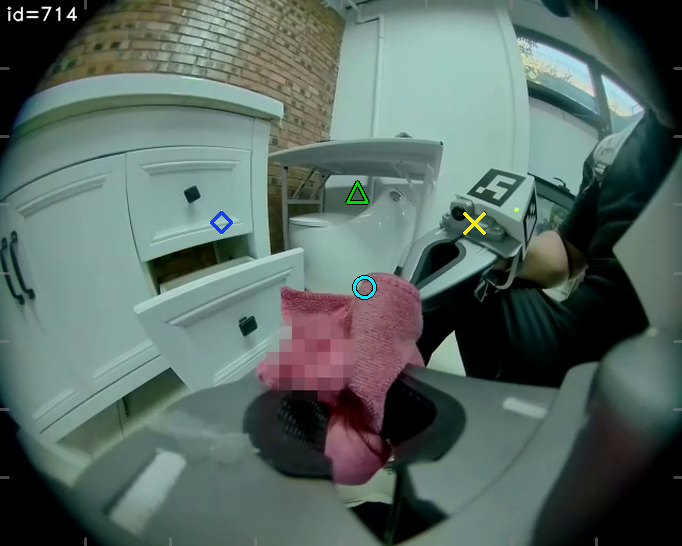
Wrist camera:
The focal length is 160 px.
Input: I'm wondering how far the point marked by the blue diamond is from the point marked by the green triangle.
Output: Approx. 1023 mm
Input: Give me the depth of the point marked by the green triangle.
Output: Approx. 1129 mm
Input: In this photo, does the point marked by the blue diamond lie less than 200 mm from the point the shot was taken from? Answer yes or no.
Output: No
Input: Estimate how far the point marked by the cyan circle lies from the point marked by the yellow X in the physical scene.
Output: Approx. 148 mm
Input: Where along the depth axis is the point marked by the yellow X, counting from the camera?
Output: Approx. 137 mm
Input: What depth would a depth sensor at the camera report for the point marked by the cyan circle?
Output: Approx. 86 mm
